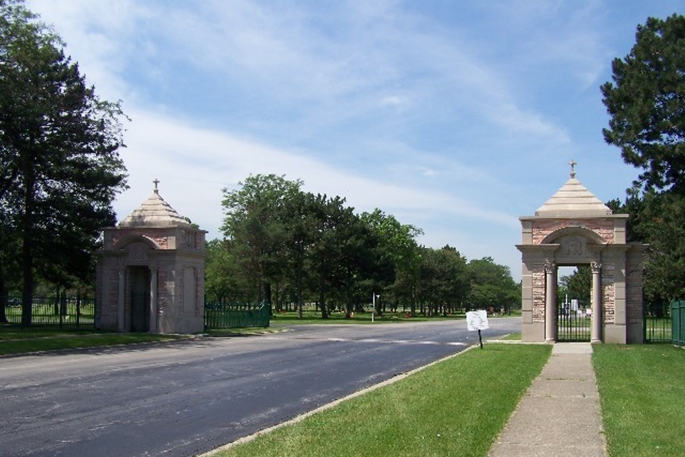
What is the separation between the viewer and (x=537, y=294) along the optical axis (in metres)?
31.4

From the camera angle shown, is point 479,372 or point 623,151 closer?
point 479,372

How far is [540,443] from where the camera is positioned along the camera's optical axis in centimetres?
948

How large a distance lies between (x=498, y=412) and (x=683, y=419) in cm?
256

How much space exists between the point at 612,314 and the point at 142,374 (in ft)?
63.7

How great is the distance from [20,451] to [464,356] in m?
15.9

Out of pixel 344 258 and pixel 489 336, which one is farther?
pixel 344 258

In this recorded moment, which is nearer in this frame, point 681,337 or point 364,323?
point 681,337

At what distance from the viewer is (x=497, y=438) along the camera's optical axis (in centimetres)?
973

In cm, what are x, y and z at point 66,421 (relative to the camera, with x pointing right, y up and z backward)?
(-416, -291, -1183)

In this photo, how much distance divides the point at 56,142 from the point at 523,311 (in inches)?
921

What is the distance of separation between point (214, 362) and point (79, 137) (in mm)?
20429

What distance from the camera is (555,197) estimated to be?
31.8m

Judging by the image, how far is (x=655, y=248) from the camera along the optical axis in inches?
2493

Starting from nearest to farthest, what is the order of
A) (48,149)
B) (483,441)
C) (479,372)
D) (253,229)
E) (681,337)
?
(483,441), (479,372), (681,337), (48,149), (253,229)

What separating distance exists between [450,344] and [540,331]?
3728mm

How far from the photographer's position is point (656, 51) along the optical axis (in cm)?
3131

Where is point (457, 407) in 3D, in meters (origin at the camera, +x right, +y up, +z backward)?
(1.79, -2.79, -12.26)

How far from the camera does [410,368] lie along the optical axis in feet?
69.4

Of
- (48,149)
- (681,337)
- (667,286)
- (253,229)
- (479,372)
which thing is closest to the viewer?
(479,372)

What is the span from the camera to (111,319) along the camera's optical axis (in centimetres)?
3788

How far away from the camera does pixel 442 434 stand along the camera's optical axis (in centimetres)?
980

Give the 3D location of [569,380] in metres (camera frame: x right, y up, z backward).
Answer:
(4.85, -3.25, -16.77)
